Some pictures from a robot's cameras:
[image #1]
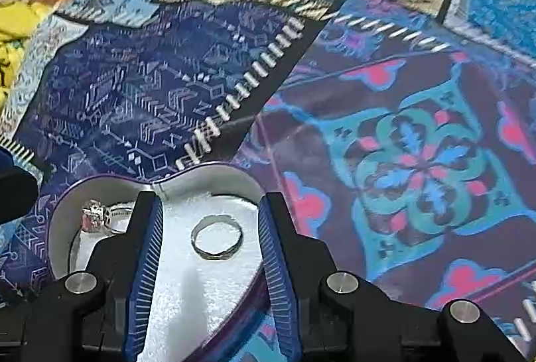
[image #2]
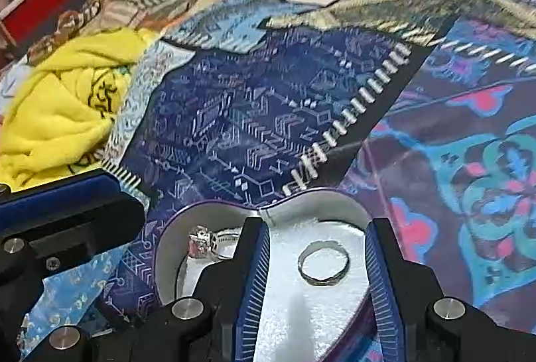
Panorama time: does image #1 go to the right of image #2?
yes
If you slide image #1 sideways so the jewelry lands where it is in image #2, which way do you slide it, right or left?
right
